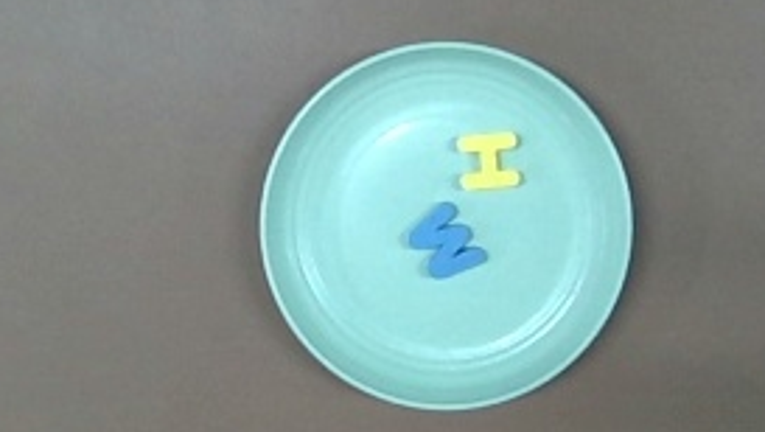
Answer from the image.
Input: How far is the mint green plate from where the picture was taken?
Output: 60.1 cm
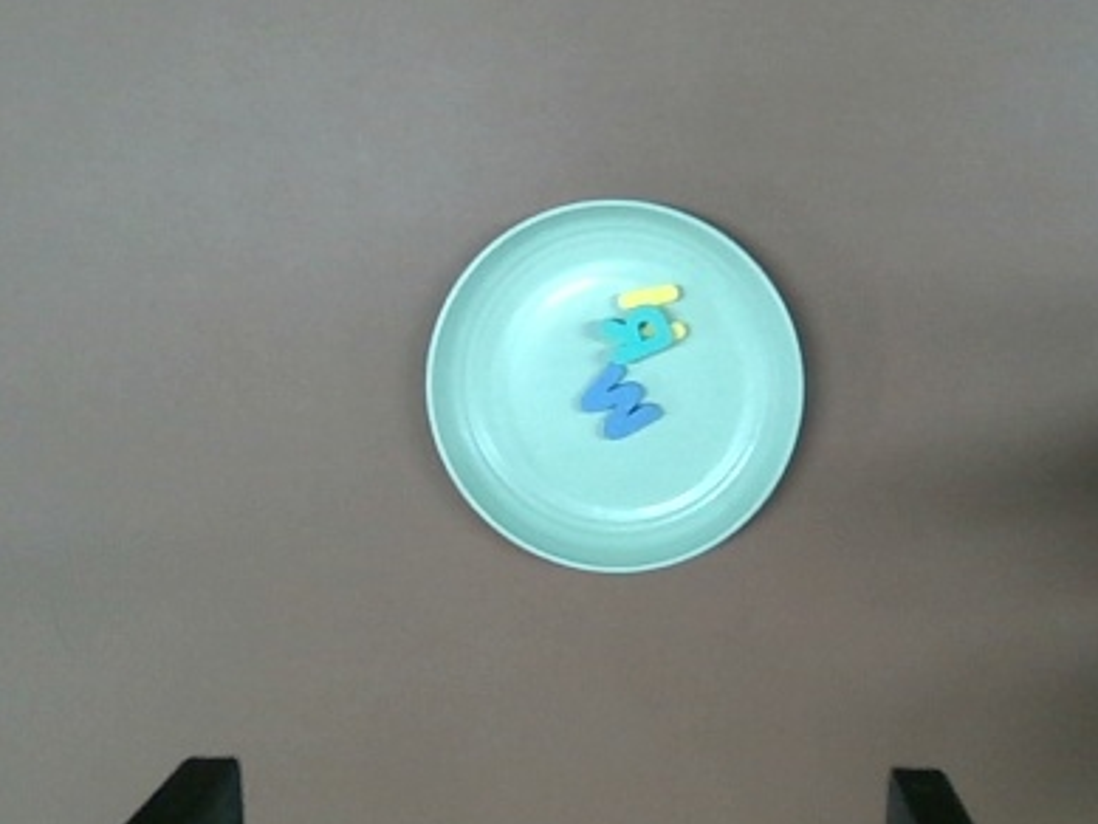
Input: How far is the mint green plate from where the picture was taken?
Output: 60.5 cm
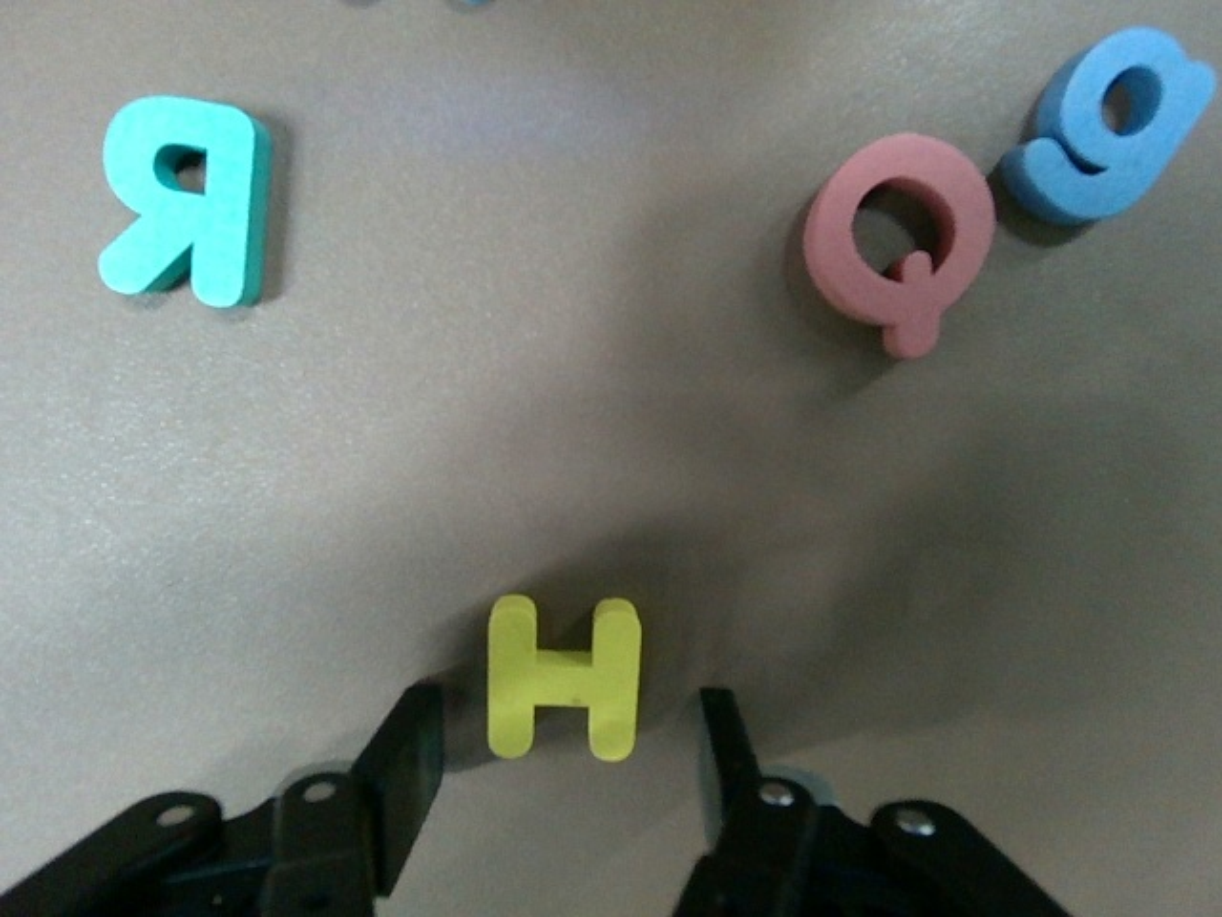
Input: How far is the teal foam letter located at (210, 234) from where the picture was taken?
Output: 12.8 cm
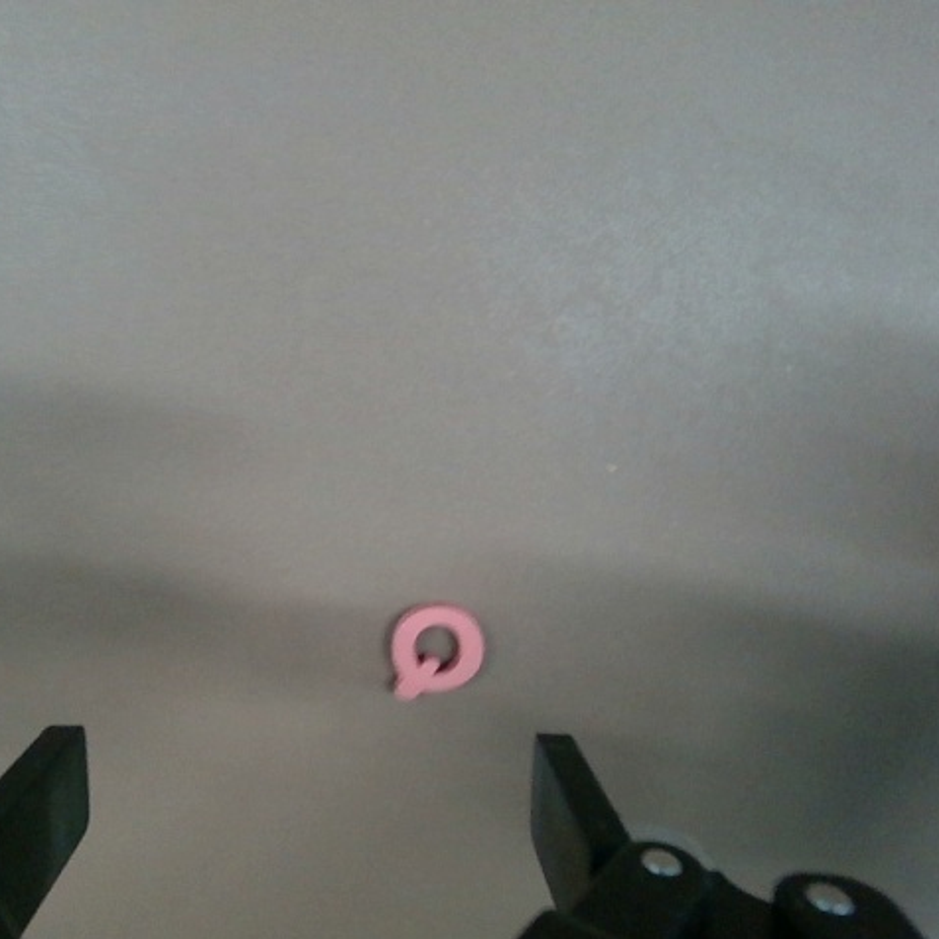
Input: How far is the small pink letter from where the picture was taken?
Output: 27.2 cm
